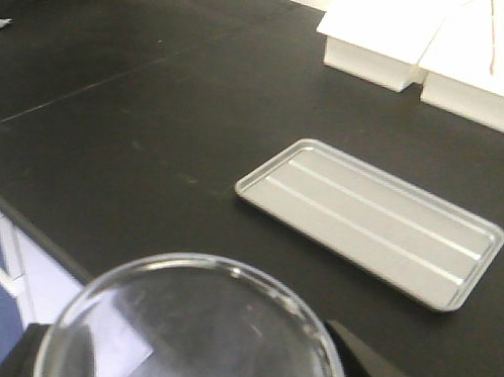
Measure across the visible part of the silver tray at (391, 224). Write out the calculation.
Actual span ≈ 23.6 cm
Opposite edges: (275, 157), (480, 276)
Apparent span = √((480 − 275)² + (276 − 157)²) = 237 px
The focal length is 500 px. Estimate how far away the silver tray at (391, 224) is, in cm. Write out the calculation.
Depth = focal length × actual span ÷ apparent span = 500 × 23.6 ÷ 237 = 49.8 cm
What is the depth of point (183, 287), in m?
0.117
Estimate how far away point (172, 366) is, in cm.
12.3
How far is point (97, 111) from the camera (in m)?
0.660
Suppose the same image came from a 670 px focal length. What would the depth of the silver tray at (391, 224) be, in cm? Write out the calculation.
Depth = focal length × actual span ÷ apparent span = 670 × 23.6 ÷ 237 = 66.7 cm
